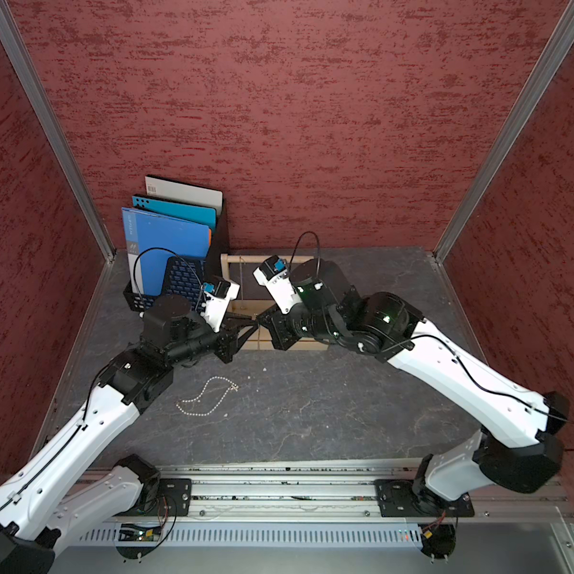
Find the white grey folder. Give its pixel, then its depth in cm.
(157, 188), 101.3 cm
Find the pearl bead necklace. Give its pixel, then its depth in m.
(235, 387), 0.913 m
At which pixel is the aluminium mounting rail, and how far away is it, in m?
(497, 499), 0.770 m
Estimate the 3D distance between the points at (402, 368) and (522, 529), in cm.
66.1
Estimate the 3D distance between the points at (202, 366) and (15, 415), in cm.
44.1
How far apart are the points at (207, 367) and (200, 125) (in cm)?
64.5
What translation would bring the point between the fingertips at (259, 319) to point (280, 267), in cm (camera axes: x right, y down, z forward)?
3.3, -9.4, -11.0
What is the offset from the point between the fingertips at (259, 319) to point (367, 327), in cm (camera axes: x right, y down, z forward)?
13.5, -1.3, -22.8
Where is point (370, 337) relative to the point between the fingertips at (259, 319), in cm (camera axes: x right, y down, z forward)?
14.0, 0.1, -22.7
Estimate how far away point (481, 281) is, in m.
1.05
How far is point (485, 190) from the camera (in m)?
1.04
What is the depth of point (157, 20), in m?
0.73
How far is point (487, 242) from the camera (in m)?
1.03
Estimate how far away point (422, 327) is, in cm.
44.7
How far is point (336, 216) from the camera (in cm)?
116.6
